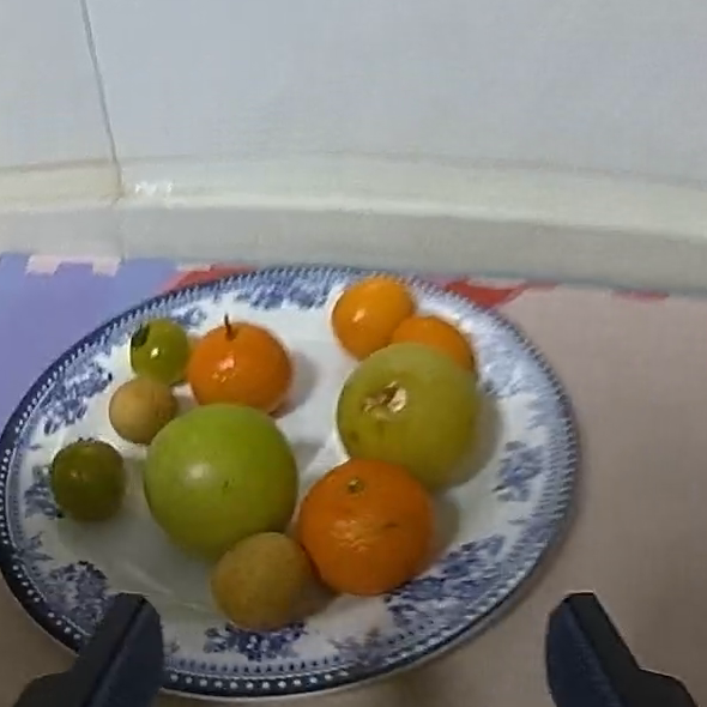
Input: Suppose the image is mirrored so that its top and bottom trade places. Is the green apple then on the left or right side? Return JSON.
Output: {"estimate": "left"}
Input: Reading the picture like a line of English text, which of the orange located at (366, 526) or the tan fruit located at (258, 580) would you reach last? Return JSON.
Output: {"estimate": "the orange"}
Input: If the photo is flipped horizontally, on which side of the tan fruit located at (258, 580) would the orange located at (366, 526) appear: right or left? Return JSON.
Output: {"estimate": "left"}
